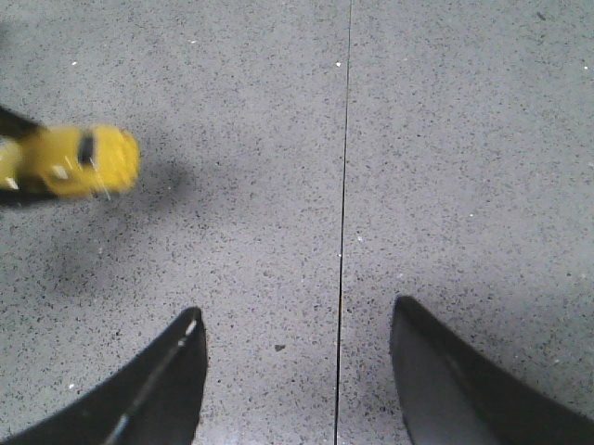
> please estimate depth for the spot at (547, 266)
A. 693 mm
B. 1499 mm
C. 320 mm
C
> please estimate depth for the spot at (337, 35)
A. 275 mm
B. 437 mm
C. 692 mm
B
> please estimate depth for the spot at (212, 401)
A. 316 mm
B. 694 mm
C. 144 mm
A
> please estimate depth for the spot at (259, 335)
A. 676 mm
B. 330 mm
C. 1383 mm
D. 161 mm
B
